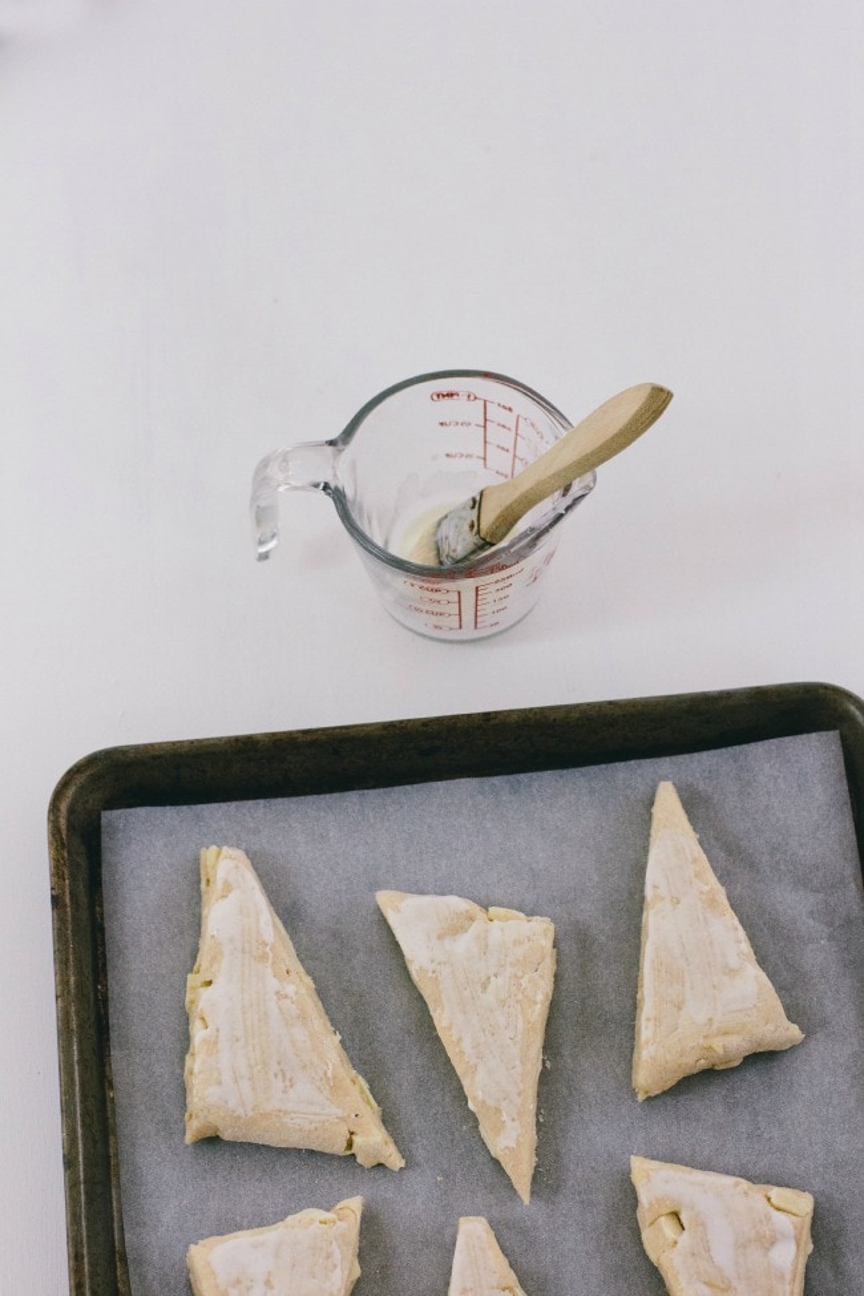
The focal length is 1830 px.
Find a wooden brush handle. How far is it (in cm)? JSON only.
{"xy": [572, 457], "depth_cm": 63.1}
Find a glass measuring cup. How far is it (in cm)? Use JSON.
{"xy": [422, 487], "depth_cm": 74.5}
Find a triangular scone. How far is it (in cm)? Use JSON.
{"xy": [267, 1033], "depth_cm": 67.3}
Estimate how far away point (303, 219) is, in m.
0.793
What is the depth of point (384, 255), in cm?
79.0
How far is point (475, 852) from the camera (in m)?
0.707
